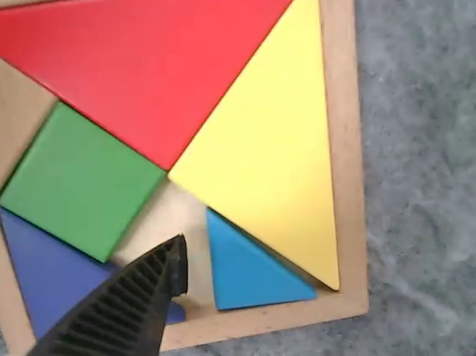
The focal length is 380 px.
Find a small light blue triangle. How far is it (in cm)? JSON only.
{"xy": [246, 273], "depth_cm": 12.9}
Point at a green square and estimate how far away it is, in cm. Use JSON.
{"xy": [79, 181], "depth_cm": 12.1}
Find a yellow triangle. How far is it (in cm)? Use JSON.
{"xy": [275, 156], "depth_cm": 12.5}
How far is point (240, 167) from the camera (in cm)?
12.4
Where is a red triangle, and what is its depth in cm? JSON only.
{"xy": [143, 72], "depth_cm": 11.7}
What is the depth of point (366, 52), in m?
0.12
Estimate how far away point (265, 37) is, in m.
0.12
